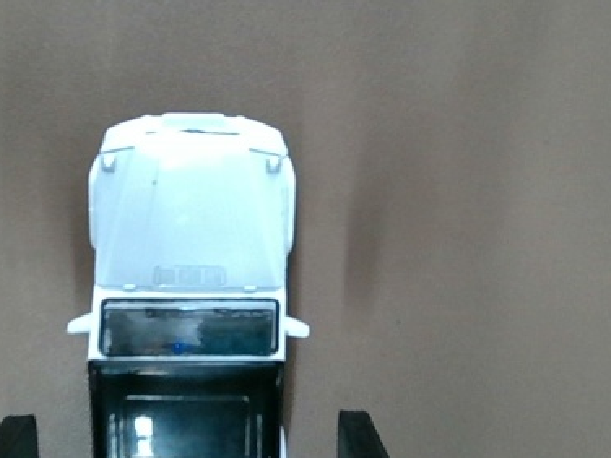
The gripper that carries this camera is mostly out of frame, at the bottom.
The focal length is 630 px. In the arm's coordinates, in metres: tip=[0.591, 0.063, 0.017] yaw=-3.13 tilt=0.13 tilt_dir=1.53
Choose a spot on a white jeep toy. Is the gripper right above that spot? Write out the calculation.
White jeep toy: at (189, 340)
Where the gripper would land: (189, 436)
Offset right in the image ≈ 0.002 m
Offset up in the image ≈ 0.035 m
Image right, in the arm's axes = (cos(yaw), sin(yaw)) = (cos(-3.13), sin(-3.13)) = (-1.000, -0.012)
Image up, in the arm's axes = (-sin(yaw), cos(yaw)) = (0.012, -1.000)
Move = offset right * image right + offset up * image up = 0.002 * (-1.000, -0.012) + 0.035 * (0.012, -1.000) = (-0.002, -0.035) m
Target = tip + move = (0.591, 0.063) + (-0.002, -0.035) = (0.589, 0.028) m
Distance to move = sqrt((-0.002)^2 + (-0.035)^2) = 0.035 m
Lined up (within 0.02 m)? 0.035 >= 0.02, so no
